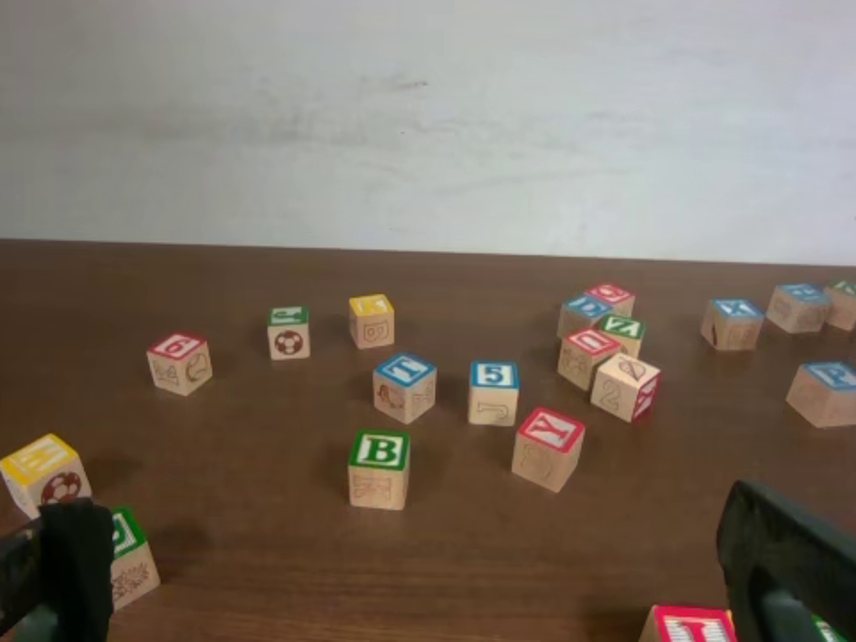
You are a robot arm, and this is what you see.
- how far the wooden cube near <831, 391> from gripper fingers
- 38.5 cm
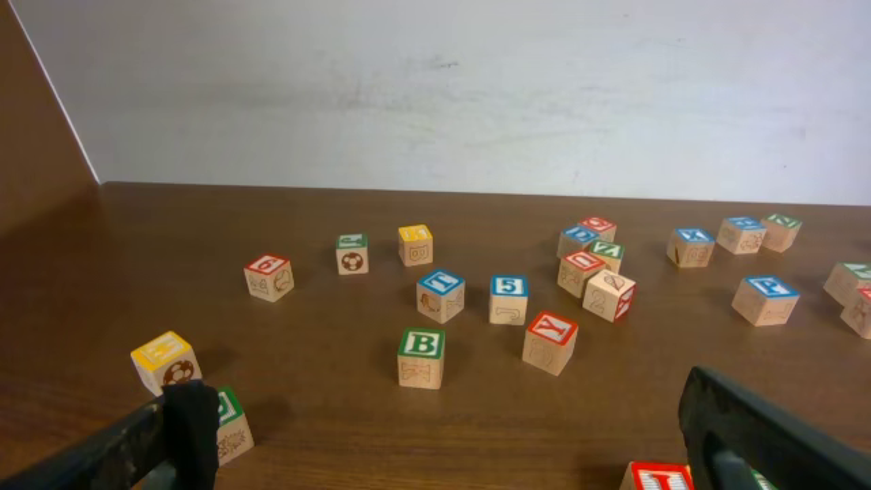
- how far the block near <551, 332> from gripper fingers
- 24.8 cm
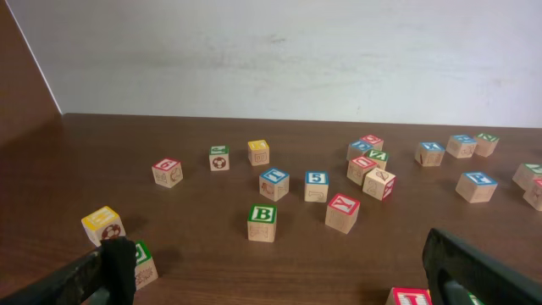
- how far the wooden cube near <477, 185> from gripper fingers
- 38.5 cm
